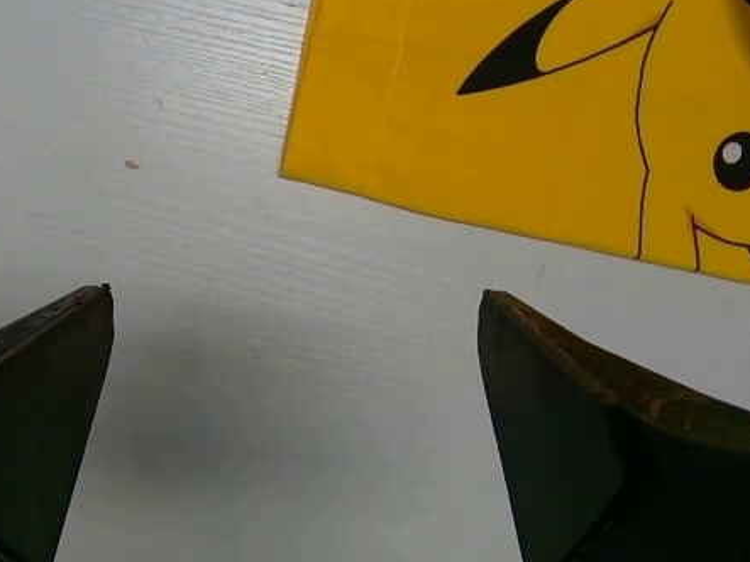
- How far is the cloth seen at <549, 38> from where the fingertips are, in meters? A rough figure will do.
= 0.22
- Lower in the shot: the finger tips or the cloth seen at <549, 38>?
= the finger tips
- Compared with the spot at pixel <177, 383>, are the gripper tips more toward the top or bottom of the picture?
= top
